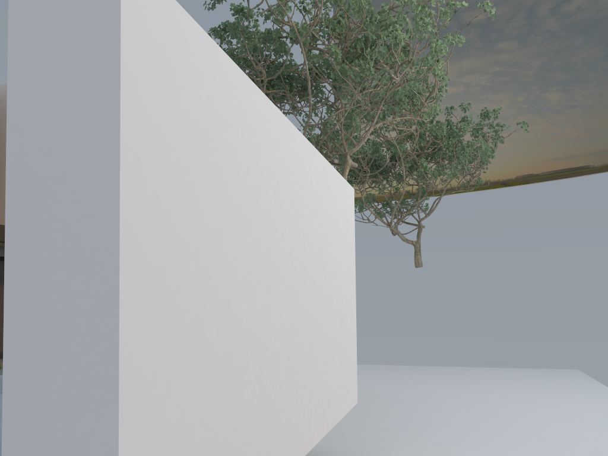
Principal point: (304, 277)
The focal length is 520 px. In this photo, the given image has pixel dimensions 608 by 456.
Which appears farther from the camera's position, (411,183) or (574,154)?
(411,183)

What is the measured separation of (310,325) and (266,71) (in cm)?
534

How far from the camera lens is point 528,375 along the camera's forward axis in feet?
39.5

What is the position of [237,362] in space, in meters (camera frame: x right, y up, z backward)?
(-0.34, -0.43, -2.67)

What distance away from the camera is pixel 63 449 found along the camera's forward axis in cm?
179

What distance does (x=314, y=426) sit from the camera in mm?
4034

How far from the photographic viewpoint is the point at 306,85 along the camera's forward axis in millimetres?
8724

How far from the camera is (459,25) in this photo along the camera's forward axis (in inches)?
733

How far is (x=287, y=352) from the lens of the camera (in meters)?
3.45

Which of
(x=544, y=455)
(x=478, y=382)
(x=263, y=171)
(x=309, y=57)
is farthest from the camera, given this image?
(x=478, y=382)

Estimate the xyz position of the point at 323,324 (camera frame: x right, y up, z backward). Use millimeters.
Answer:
(161, -391, -4371)

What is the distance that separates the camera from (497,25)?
17871mm

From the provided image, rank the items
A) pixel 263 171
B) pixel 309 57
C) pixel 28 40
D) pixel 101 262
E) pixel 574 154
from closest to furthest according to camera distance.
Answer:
pixel 101 262
pixel 28 40
pixel 263 171
pixel 309 57
pixel 574 154

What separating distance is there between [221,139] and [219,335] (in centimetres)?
95

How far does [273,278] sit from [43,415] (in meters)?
1.64

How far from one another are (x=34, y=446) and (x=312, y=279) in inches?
99.2

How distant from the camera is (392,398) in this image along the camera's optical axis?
30.8 feet

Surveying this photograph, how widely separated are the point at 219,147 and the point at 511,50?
59.5 ft

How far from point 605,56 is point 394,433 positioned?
1458cm

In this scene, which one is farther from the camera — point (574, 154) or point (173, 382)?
point (574, 154)

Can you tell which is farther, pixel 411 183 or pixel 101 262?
pixel 411 183

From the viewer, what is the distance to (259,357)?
297 centimetres

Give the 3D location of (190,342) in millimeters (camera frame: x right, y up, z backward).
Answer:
(-478, -276, -2215)
